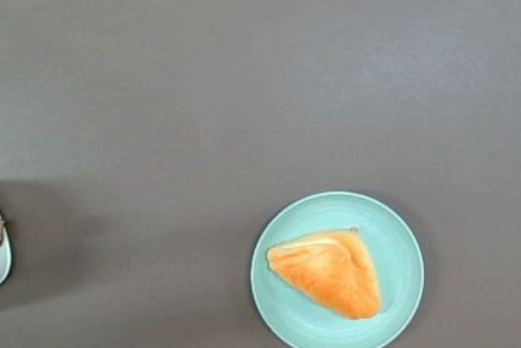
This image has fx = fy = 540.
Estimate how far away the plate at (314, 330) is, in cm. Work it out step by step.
True size ≈ 20.0 cm
Edge pixels: (251, 275), (423, 275)
Size in the image = 423 - 251 = 172 px
Distance = focal length * true size / size in the image = 540 * 20.0 / 172 = 62.8 cm
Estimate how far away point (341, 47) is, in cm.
60.8
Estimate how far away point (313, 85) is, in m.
0.614
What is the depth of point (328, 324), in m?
0.646
